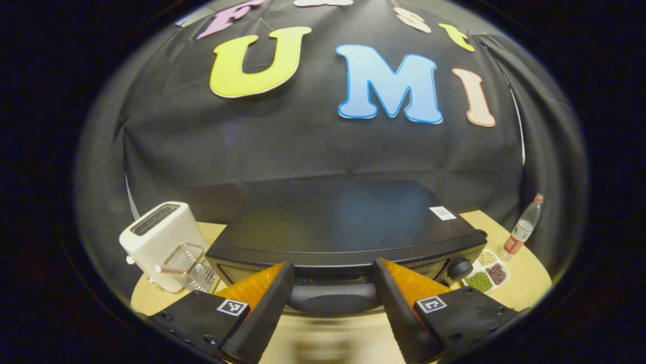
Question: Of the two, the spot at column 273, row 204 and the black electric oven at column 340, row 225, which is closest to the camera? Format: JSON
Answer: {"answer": "black electric oven at column 340, row 225"}

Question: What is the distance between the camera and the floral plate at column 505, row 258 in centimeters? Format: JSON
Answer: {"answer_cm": null}

